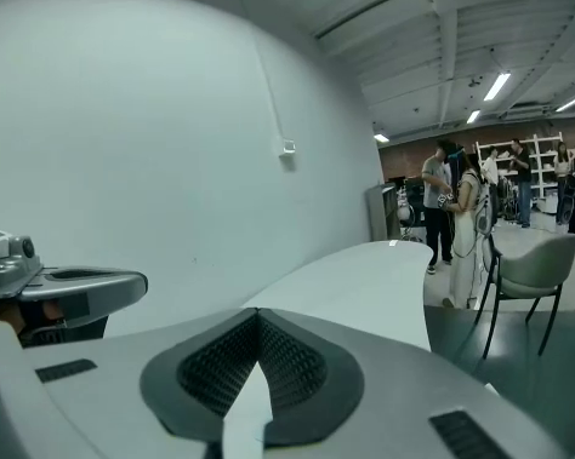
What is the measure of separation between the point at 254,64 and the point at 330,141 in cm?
69.5

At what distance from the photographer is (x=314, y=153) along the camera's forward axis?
3.371 ft

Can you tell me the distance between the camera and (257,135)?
0.71 metres

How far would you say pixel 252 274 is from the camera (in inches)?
27.12

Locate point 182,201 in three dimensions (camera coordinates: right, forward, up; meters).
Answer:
(-0.315, 0.493, 0.083)

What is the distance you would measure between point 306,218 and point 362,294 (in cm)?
47.4

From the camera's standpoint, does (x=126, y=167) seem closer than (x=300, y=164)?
Yes

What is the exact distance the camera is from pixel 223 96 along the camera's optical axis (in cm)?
58.5

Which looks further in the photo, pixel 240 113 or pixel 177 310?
pixel 240 113

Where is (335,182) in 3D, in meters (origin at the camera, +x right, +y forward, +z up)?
(0.324, 1.201, 0.311)

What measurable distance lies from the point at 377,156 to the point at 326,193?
60.10 inches

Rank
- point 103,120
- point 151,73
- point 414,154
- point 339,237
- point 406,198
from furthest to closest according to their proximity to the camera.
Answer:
point 414,154, point 406,198, point 339,237, point 151,73, point 103,120

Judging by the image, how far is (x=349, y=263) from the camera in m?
0.84

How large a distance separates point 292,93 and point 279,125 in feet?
0.98

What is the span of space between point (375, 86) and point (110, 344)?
12.042 ft

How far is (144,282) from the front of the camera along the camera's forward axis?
13.7 centimetres

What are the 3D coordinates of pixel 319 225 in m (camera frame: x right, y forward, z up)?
(0.181, 1.039, 0.019)

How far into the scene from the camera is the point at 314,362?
0.07m

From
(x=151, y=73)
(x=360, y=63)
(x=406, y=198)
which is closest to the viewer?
(x=151, y=73)

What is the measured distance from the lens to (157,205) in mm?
436

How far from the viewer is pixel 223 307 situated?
0.59 meters

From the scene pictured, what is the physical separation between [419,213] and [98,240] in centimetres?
415.3

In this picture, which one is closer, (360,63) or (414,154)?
(360,63)
